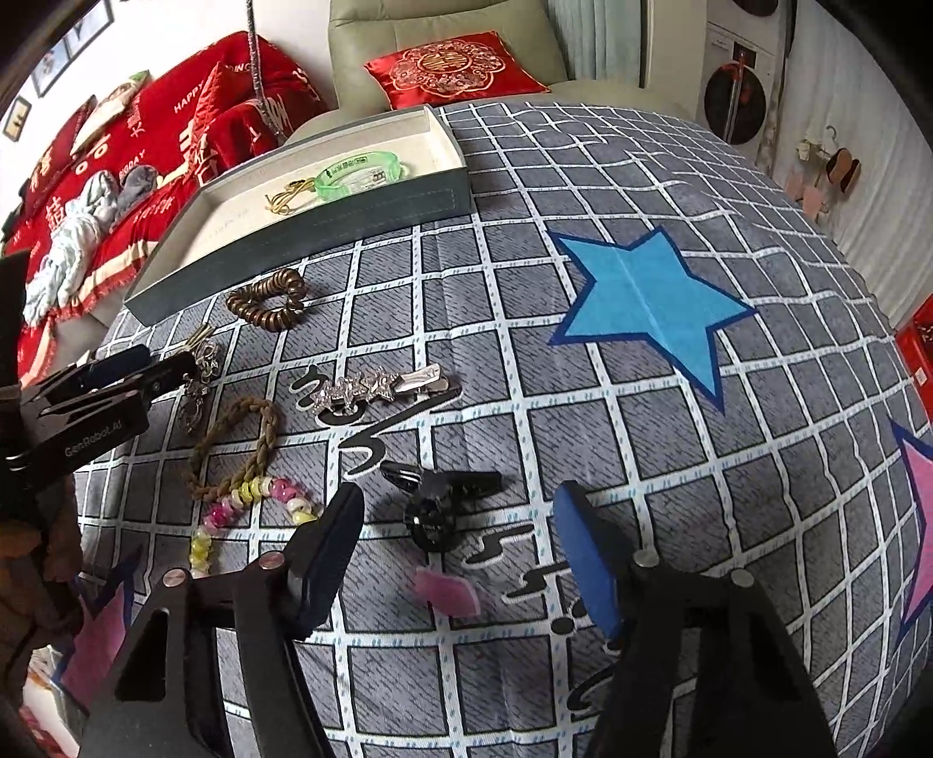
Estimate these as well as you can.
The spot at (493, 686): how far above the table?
Relative to the table, the height of the spot at (493, 686) is 0 in.

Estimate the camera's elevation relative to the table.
The lens's height over the table is 5 in.

